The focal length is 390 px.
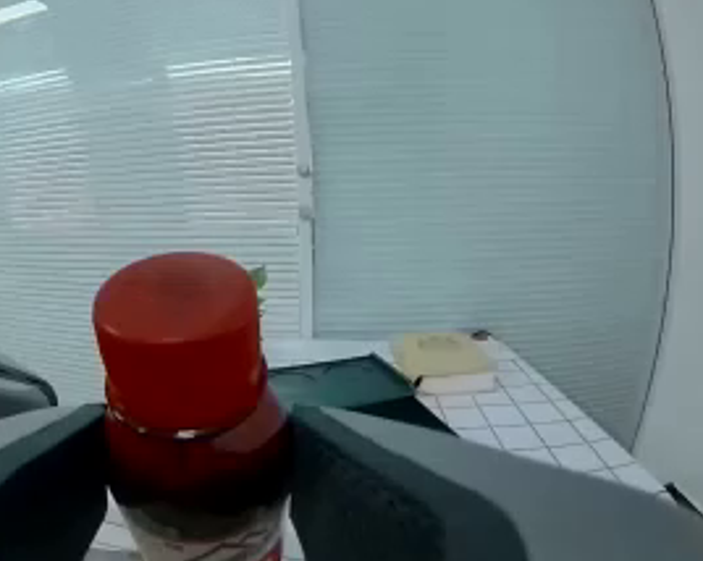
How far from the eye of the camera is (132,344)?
7.4 cm

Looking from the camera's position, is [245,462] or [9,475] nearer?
[9,475]

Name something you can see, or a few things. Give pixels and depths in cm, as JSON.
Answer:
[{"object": "small bottle", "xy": [190, 441], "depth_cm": 8.6}]

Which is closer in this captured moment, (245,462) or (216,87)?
(245,462)

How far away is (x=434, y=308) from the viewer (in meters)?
1.08

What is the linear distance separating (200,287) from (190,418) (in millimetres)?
31

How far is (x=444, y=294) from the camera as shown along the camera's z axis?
1079mm

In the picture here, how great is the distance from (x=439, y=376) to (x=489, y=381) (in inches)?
3.90

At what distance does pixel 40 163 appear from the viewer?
2.816 feet

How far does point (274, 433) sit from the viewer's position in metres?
0.10

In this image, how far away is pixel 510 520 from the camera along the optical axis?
64mm

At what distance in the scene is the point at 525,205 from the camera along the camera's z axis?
1.05 metres

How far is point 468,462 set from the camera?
3.30 inches

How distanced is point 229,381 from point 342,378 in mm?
610

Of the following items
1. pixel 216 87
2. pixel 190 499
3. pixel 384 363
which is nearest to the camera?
pixel 190 499

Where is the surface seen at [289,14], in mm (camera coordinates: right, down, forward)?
(-114, -668, 870)

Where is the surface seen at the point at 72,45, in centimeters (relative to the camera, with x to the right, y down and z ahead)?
(-74.5, -66.4, 79.3)

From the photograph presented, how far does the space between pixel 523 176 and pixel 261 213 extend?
0.68m
